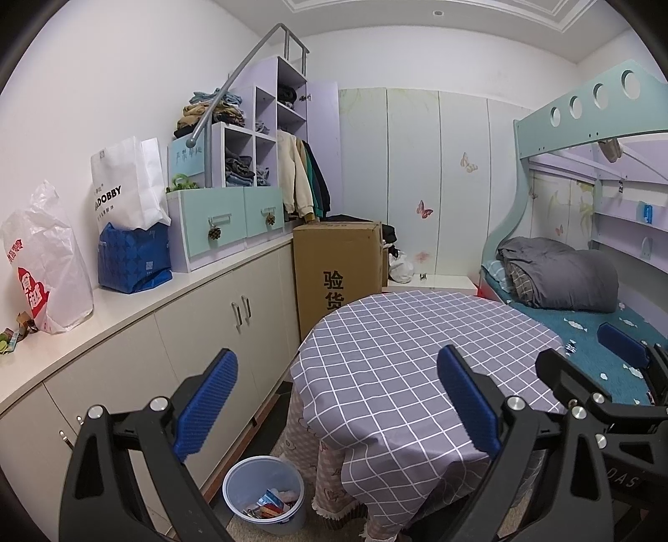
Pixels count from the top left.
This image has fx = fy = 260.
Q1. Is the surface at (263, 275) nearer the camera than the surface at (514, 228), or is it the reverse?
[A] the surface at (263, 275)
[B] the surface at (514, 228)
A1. A

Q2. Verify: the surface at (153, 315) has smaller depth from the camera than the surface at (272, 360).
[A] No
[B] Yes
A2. B

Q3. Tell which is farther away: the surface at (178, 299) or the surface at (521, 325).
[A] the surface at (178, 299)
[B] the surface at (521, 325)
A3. A

